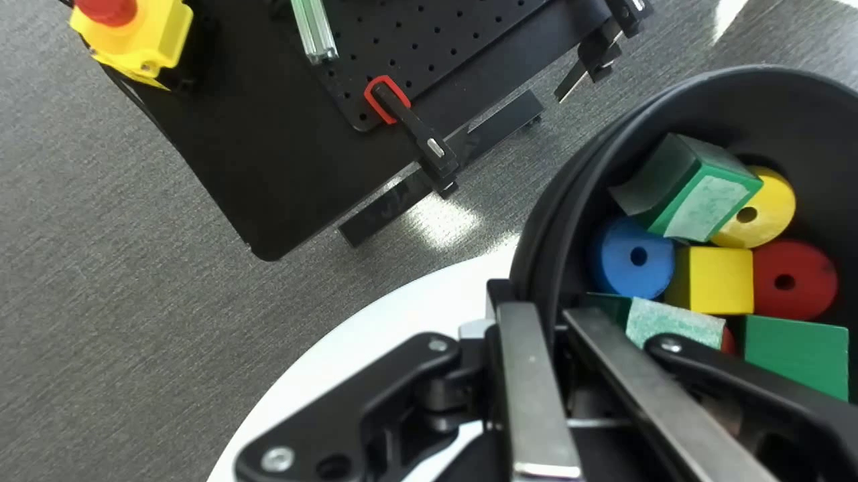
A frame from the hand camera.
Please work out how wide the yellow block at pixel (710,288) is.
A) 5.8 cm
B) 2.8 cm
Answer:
B
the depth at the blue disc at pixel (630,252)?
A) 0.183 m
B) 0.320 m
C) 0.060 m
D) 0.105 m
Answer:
A
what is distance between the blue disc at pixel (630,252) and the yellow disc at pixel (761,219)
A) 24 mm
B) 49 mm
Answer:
B
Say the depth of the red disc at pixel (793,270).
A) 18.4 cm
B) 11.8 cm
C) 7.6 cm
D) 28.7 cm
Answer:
A
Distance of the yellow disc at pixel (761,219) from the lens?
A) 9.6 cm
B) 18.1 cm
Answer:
B
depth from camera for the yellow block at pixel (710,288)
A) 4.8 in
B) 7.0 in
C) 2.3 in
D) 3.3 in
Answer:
B
